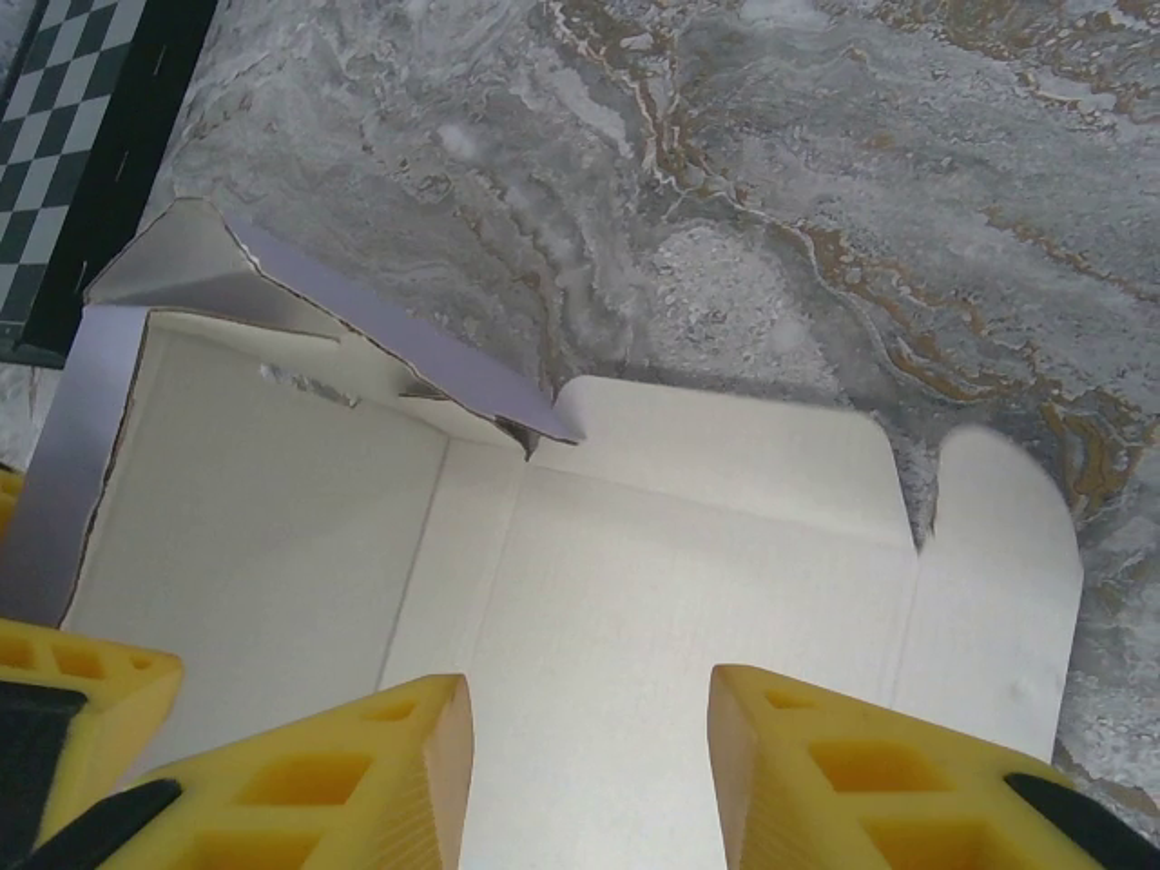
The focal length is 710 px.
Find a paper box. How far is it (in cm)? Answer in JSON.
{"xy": [292, 490], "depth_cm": 22.8}
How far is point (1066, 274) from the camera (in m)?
0.204
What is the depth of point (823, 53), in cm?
26.1
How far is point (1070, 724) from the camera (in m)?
0.178
